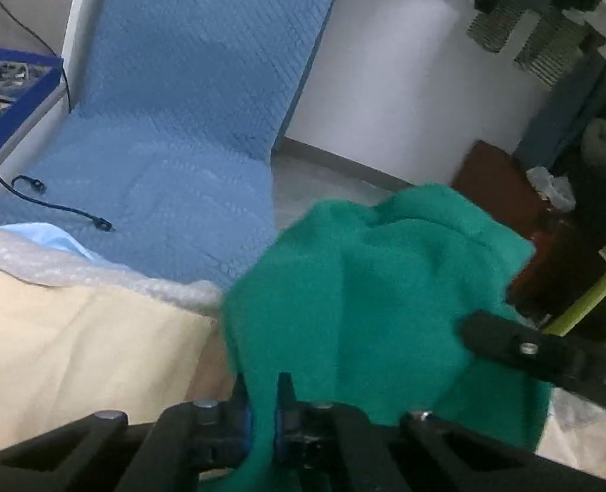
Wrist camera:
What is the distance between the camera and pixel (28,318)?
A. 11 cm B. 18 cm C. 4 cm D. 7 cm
B. 18 cm
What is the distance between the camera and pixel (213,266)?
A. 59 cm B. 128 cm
A. 59 cm
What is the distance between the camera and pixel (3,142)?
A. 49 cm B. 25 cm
A. 49 cm
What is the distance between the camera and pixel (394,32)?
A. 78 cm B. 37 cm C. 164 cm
C. 164 cm
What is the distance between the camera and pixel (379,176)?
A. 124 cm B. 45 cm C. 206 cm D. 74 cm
C. 206 cm
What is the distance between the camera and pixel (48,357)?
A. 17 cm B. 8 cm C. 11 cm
A. 17 cm
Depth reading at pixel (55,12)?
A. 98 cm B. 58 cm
B. 58 cm
